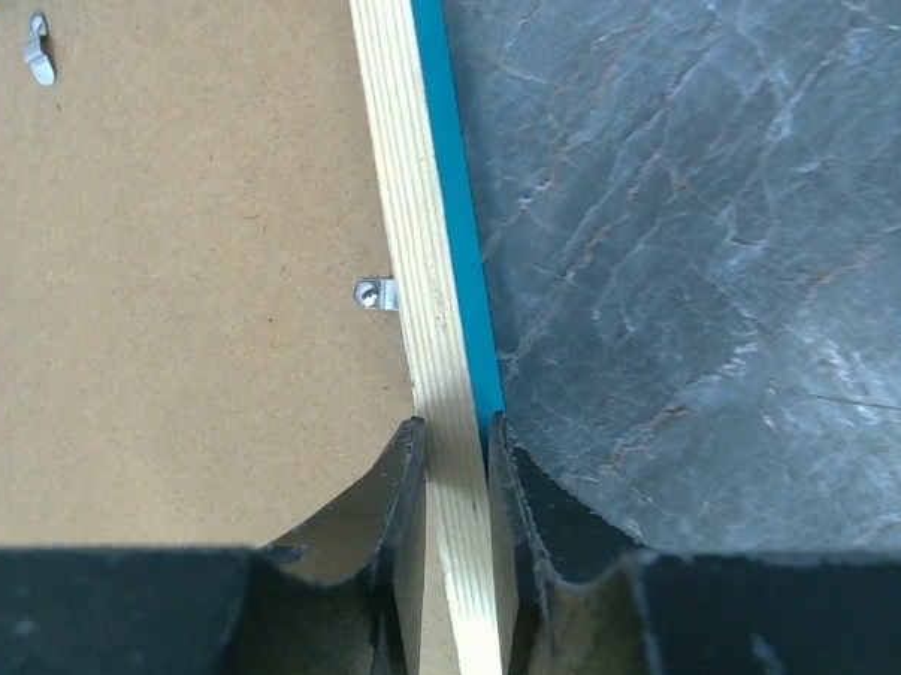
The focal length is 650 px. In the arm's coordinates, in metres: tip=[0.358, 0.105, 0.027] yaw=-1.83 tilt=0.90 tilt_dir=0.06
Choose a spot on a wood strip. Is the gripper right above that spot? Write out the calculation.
Wood strip: at (416, 182)
Going straight down, the gripper lands at: (467, 430)
Error right in the picture ≈ -0.011 m
Error up in the picture ≈ 0.058 m
Picture right, in the arm's axes = (cos(yaw), sin(yaw)) = (cos(-1.83), sin(-1.83)) = (-0.256, -0.967)
Picture up, in the arm's axes = (-sin(yaw), cos(yaw)) = (0.967, -0.256)
Move = error right * picture right + error up * picture up = -0.011 * (-0.256, -0.967) + 0.058 * (0.967, -0.256) = (0.059, -0.004) m
Target = tip + move = (0.358, 0.105) + (0.059, -0.004) = (0.417, 0.101) m
Distance to move = sqrt(0.059^2 + (-0.004)^2) = 0.059 m
Lined up (within 0.02 m)? 0.059 >= 0.02, so no
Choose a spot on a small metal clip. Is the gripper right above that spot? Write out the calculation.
Small metal clip: at (36, 58)
Going straight down, the gripper lands at: (467, 430)
Error right in the picture ≈ -0.152 m
Error up in the picture ≈ 0.112 m
Picture right, in the arm's axes = (cos(yaw), sin(yaw)) = (cos(-1.83), sin(-1.83)) = (-0.256, -0.967)
Picture up, in the arm's axes = (-sin(yaw), cos(yaw)) = (0.967, -0.256)
Move = error right * picture right + error up * picture up = -0.152 * (-0.256, -0.967) + 0.112 * (0.967, -0.256) = (0.147, 0.118) m
Target = tip + move = (0.358, 0.105) + (0.147, 0.118) = (0.505, 0.223) m
Distance to move = sqrt(0.147^2 + 0.118^2) = 0.189 m
Lined up (within 0.02 m)? 0.189 >= 0.02, so no
